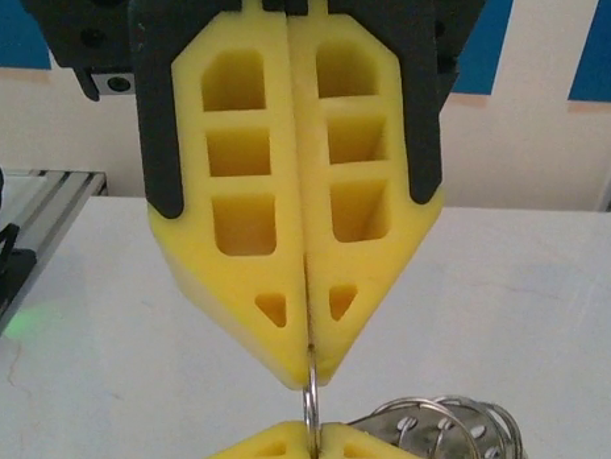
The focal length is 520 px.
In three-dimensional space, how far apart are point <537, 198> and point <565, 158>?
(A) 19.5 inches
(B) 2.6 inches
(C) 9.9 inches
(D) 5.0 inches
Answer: B
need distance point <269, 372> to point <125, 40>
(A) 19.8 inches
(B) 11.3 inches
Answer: B
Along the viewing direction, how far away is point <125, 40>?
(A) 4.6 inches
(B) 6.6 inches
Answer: A
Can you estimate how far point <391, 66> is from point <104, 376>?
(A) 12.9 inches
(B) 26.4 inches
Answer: A
